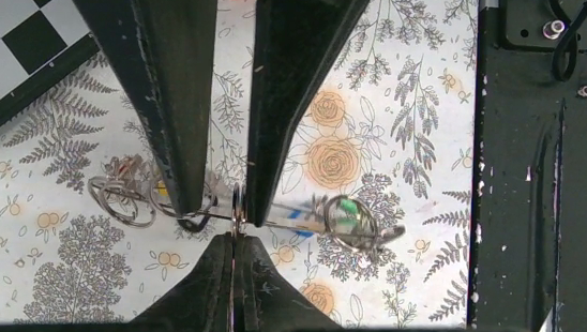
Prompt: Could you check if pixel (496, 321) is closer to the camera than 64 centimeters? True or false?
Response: True

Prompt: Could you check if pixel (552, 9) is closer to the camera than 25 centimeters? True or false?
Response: False

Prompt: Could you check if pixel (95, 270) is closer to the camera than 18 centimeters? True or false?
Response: False

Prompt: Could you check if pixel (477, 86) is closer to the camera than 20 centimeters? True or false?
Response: False

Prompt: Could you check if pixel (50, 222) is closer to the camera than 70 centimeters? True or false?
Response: True

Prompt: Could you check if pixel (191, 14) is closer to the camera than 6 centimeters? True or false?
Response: False

